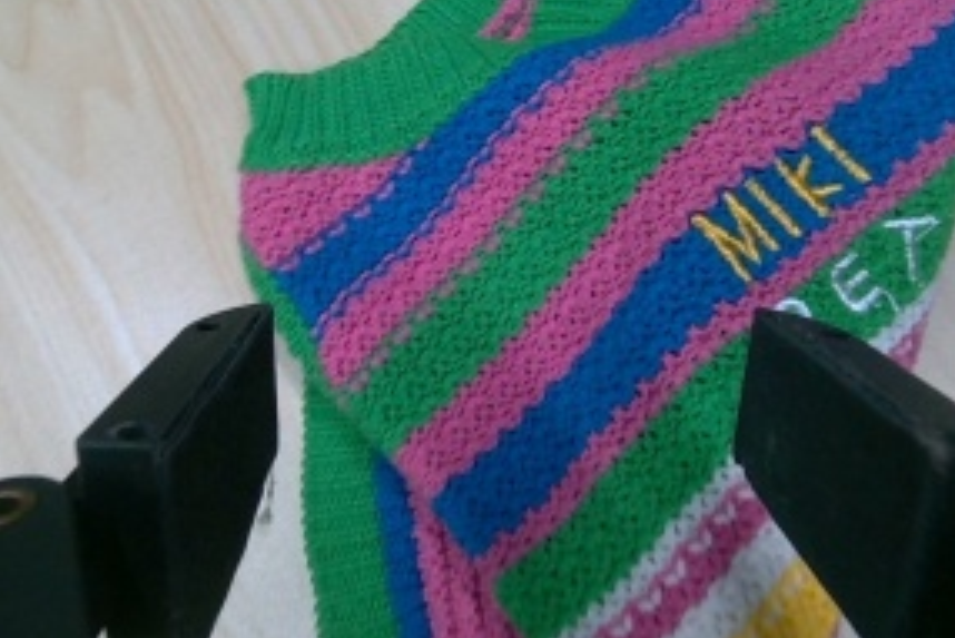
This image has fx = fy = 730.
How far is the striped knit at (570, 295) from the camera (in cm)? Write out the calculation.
Real size ≈ 12.4 cm
Opposite edges: (265, 295), (929, 295)
Size in pixels = 929 - 265 = 664 px
Distance = focal length × real size / size in pixels = 730 × 12.4 / 664 = 13.6 cm
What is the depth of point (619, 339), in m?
0.136
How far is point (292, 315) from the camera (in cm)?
15.1
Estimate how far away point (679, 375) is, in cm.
13.1
